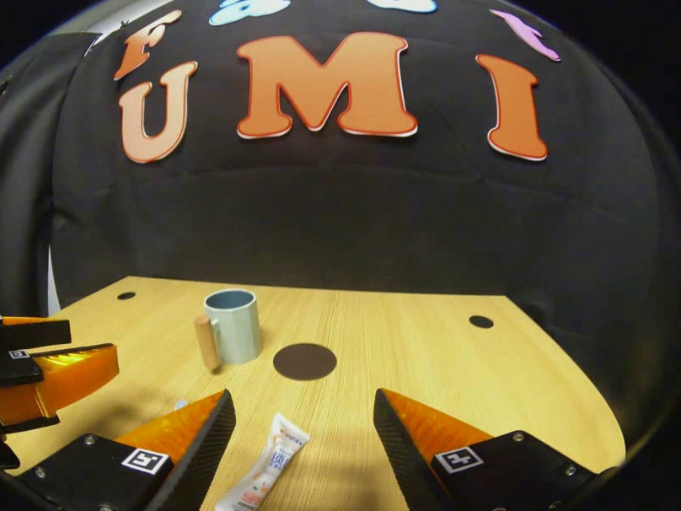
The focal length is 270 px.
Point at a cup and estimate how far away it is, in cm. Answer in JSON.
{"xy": [233, 325], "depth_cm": 32.4}
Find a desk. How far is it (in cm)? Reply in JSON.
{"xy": [476, 390], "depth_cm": 26.0}
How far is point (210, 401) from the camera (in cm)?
12.3
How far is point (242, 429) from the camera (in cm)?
23.9
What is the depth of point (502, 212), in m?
0.413
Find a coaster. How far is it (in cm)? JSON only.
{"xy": [306, 362], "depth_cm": 35.1}
